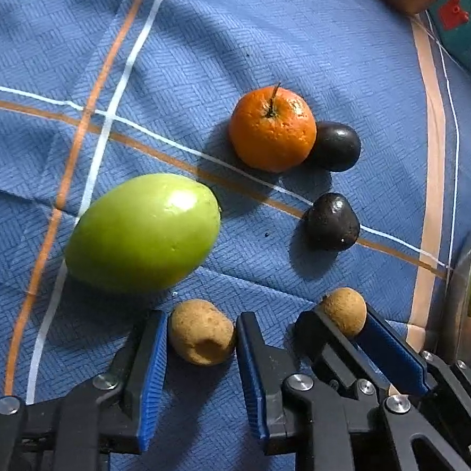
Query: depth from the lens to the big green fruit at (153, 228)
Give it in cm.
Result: About 9.6 centimeters.
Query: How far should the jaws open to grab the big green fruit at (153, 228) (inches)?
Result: About 1.6 inches.
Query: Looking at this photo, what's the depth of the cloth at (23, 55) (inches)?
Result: About 4.6 inches.
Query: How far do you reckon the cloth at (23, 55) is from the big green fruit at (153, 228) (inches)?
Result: About 4.2 inches.
